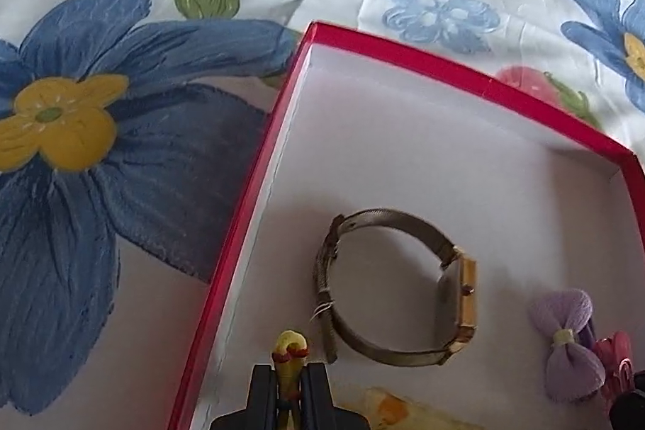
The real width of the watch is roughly 5.5 cm.
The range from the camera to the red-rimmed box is 20.0 cm.
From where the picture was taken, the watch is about 14.6 cm away.
